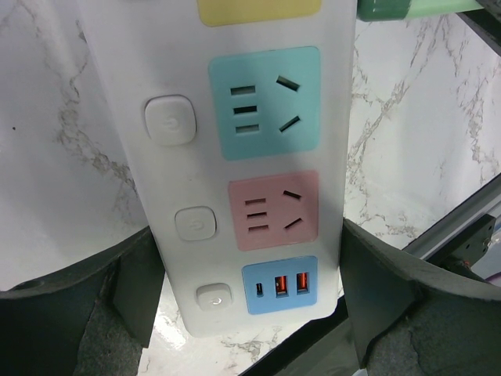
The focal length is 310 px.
measured depth of the power strip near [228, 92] - 9cm.
